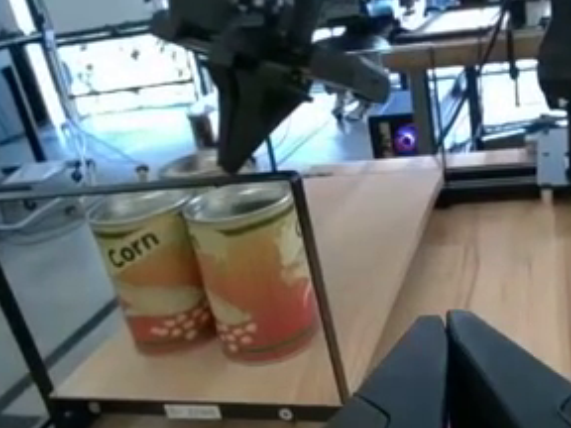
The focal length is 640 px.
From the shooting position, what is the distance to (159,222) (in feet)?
1.347

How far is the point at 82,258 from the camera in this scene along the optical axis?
3056mm

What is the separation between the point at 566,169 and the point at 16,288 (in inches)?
104.19

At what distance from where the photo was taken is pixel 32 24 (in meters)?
4.119

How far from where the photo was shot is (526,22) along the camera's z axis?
1832 mm

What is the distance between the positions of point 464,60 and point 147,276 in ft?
5.354

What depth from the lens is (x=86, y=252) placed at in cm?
312.8

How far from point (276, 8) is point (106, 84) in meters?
4.121

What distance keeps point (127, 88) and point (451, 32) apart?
272.4 centimetres

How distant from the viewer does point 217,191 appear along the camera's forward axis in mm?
420

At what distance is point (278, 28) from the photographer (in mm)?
423

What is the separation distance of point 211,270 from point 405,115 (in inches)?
89.13

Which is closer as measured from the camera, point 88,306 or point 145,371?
point 145,371

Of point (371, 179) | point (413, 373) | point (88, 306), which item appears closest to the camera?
point (413, 373)

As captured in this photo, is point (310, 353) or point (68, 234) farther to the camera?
point (68, 234)

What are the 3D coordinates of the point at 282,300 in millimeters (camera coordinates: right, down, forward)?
(-1, 53, 398)

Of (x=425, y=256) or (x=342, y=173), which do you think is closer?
(x=425, y=256)

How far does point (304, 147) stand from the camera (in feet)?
11.593

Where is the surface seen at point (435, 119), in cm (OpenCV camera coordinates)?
(49.3, -30.9, 206.6)

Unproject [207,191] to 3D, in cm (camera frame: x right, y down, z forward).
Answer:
(-4.8, -1.4, 42.3)

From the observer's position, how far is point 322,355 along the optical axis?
400 millimetres

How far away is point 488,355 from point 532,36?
181.4 centimetres

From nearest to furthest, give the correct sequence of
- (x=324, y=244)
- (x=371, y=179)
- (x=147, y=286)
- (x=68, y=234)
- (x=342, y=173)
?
(x=147, y=286) → (x=324, y=244) → (x=371, y=179) → (x=342, y=173) → (x=68, y=234)
